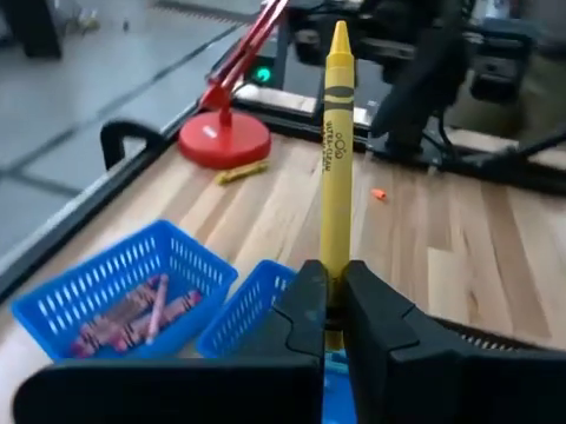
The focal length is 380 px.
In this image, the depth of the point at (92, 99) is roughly 267.5 centimetres.
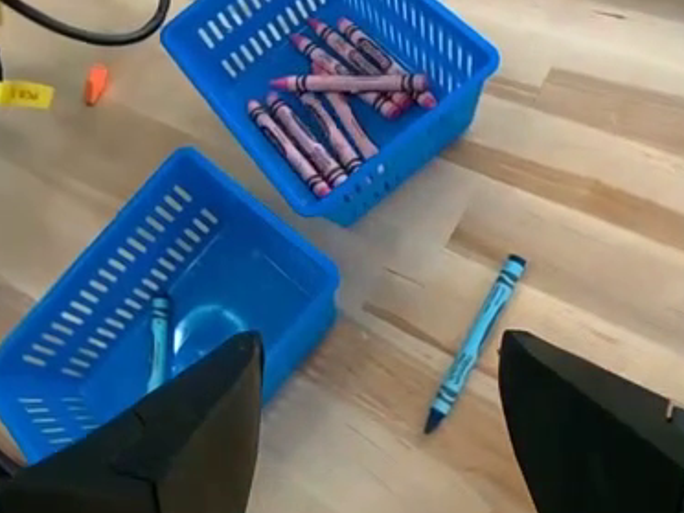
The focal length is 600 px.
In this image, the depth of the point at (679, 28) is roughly 30.3 centimetres.
